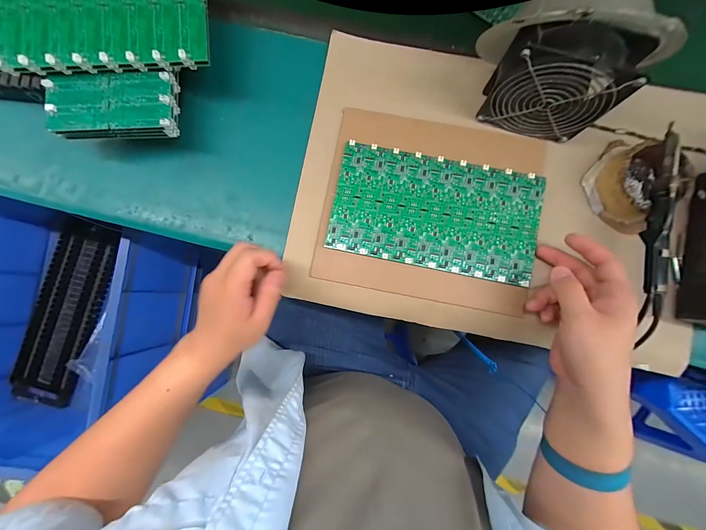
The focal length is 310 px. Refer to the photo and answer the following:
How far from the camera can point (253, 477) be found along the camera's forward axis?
21.5 cm

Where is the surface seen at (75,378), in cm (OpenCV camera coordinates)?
(-66.9, 27.3, 73.2)

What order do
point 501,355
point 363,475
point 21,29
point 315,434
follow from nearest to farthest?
point 363,475 < point 315,434 < point 21,29 < point 501,355

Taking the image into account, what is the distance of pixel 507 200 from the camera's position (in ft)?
1.253

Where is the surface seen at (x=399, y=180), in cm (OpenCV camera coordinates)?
(5.7, -10.6, 38.6)

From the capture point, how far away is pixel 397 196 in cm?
38.3

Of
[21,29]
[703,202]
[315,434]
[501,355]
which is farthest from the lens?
[501,355]

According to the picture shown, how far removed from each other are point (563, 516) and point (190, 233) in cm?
51.6

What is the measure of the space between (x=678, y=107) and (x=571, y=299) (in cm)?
38.0

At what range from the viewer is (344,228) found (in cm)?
38.0

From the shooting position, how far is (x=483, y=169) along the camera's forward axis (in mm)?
384

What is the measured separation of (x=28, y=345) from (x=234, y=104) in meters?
0.821

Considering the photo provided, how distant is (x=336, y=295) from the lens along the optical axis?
15.37 inches

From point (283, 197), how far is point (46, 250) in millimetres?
785

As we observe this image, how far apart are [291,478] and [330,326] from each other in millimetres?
296

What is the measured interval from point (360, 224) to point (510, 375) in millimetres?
409

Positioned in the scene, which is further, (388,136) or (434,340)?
(434,340)

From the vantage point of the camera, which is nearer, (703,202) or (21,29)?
(21,29)

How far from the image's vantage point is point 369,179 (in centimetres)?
38.7

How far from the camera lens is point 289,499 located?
0.681ft

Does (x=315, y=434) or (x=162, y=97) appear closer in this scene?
(x=315, y=434)

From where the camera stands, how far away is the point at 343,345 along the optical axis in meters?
0.517

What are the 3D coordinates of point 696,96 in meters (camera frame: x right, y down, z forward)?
(0.457, -0.225, 0.421)
